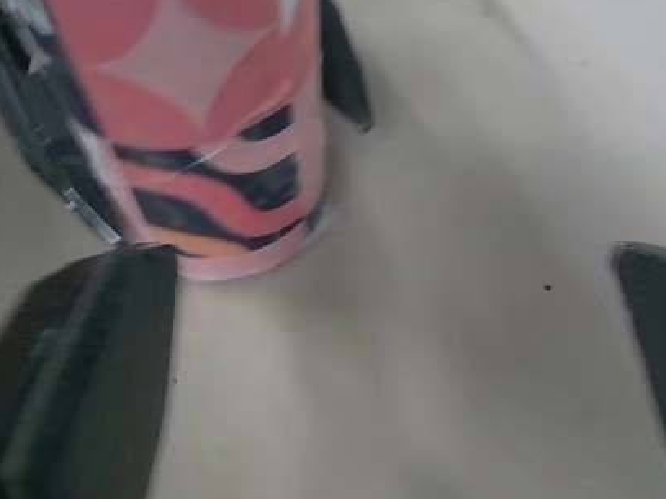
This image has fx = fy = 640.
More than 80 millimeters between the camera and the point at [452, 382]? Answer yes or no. yes
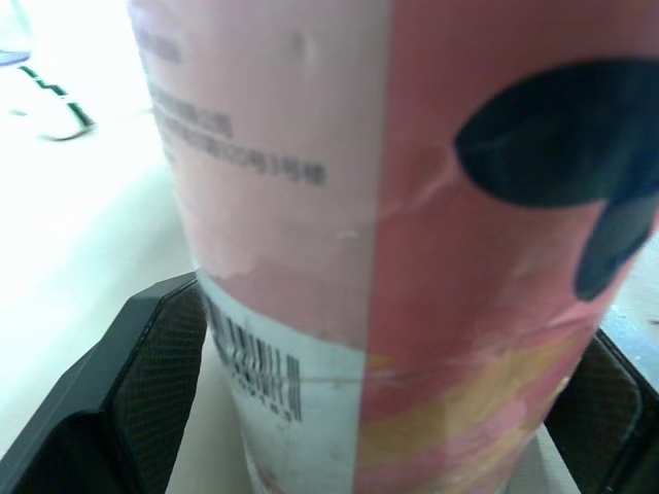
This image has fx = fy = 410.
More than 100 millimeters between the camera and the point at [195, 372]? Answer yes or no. no
